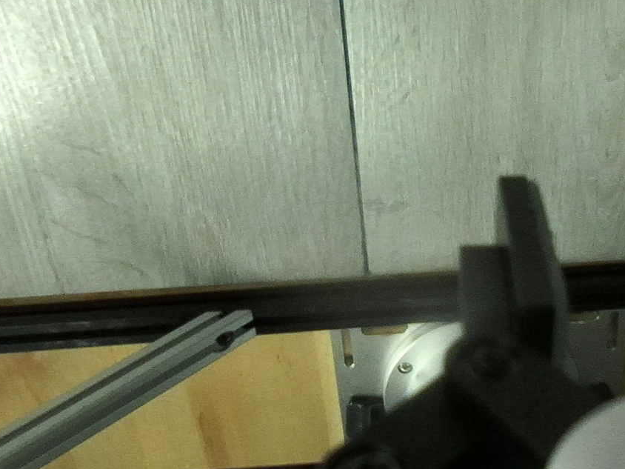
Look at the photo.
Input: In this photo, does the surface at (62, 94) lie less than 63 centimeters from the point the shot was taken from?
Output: yes
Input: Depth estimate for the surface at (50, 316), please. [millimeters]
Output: 501 millimeters
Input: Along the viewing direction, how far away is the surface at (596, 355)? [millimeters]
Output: 496 millimeters
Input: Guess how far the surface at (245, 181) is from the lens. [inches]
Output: 17.8 inches
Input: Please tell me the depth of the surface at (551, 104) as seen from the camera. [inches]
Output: 16.1 inches
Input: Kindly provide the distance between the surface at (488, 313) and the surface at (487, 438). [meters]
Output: 0.024 meters
